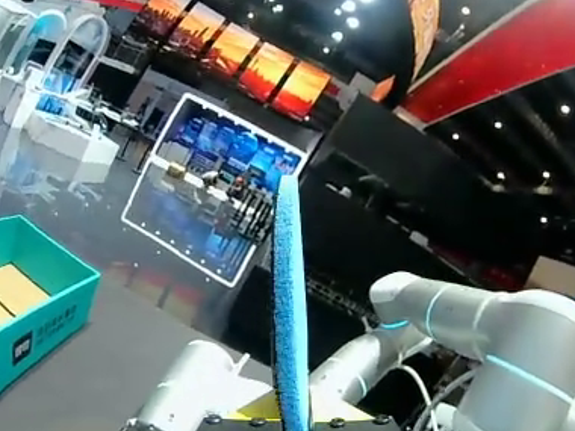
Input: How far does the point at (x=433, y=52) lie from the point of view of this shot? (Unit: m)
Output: 4.30 m
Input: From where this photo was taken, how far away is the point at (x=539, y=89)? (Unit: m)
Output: 3.43 m
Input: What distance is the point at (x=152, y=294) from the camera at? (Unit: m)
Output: 2.62 m
